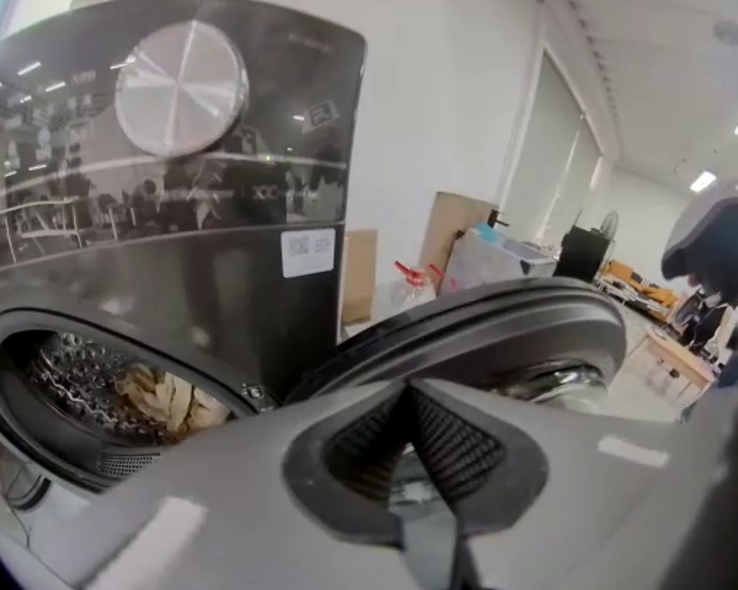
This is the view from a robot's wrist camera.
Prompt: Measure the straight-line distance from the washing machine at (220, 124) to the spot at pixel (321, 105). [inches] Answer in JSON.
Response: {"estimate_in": 2.2}

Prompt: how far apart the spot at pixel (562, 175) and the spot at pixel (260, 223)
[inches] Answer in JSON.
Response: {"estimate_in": 128.0}

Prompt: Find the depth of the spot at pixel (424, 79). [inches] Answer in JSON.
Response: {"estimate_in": 26.1}

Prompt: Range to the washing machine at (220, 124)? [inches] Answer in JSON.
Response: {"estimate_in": 2.9}

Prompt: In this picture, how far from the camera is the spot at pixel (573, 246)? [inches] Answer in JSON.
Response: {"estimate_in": 57.1}

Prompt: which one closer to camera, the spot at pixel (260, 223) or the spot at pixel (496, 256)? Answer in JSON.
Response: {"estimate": "spot at pixel (260, 223)"}

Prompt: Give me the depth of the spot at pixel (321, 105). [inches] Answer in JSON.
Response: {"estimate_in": 3.8}

